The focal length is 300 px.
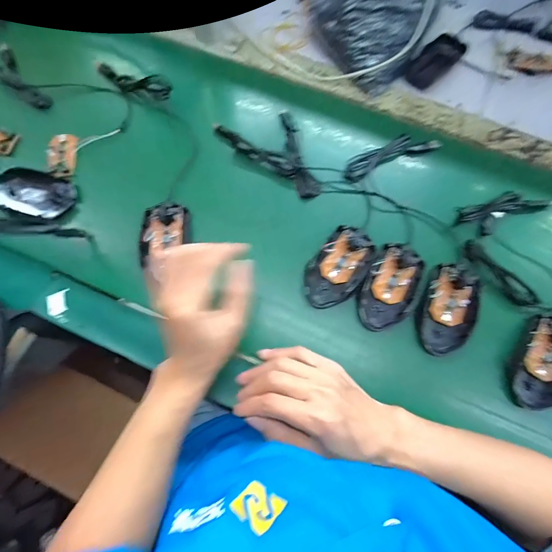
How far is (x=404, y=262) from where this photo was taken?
0.365 metres

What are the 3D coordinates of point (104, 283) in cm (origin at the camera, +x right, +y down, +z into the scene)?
(-23.3, 1.0, 40.3)

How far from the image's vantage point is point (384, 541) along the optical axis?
163mm

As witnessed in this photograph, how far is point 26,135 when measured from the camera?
43.2 cm

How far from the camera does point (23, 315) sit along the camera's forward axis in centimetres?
35.0

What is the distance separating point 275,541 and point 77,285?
0.355 m

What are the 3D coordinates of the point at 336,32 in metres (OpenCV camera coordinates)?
(0.089, -0.362, 0.440)

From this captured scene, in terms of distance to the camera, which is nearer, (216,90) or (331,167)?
(331,167)

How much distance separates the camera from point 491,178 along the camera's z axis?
44.9 centimetres

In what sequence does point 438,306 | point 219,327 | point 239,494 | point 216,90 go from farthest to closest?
point 216,90
point 438,306
point 219,327
point 239,494

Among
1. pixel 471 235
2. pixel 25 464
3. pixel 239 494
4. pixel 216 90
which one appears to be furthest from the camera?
pixel 25 464

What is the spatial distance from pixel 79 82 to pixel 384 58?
1.528 ft

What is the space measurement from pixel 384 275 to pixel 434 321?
8.1 cm

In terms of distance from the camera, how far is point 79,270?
15.04 inches

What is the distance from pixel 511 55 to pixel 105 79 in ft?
2.130

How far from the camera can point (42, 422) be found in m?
0.580

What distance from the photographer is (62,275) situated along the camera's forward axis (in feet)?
1.226

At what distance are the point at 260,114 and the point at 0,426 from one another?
2.387 ft

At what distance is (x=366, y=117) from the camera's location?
0.439 m

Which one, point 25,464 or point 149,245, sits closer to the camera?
point 149,245

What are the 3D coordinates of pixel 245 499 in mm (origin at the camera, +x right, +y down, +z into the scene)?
(-19, 137, 181)

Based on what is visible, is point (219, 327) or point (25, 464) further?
point (25, 464)

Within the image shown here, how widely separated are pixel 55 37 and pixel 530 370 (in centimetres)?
82.7
